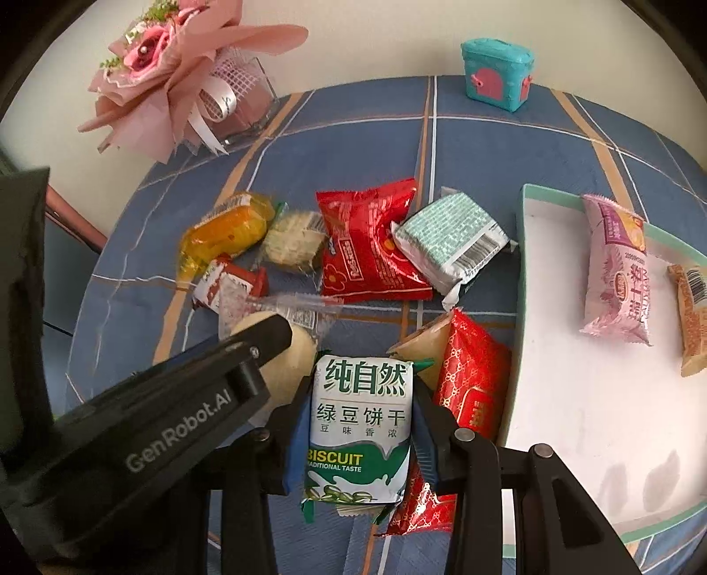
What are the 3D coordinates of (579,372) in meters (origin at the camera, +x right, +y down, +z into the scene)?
(0.140, 0.038, 0.127)

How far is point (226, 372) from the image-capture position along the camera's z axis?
0.208 feet

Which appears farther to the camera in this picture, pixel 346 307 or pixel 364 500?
pixel 346 307

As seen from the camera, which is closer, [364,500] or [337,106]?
[364,500]

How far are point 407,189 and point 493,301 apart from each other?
9.1cm

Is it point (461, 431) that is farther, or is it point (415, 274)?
point (415, 274)

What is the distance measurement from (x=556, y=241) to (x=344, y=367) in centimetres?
17.9

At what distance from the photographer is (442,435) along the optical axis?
7.7cm

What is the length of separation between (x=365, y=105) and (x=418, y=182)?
0.595 feet

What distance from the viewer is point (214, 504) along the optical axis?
152 millimetres

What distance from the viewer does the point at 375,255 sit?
14.8 centimetres

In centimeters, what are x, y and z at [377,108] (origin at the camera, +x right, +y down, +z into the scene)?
(2.4, -25.5, 27.1)

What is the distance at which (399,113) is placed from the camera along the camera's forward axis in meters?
0.255

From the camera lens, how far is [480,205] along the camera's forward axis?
186mm

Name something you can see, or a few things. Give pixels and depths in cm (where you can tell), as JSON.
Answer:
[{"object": "pale green packet", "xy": [451, 235], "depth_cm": 15.1}, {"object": "teal box", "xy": [497, 73]}, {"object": "pink packet", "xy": [619, 274]}]

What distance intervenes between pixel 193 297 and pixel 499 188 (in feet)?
0.901

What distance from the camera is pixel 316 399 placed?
0.339ft

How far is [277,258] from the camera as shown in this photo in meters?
0.193
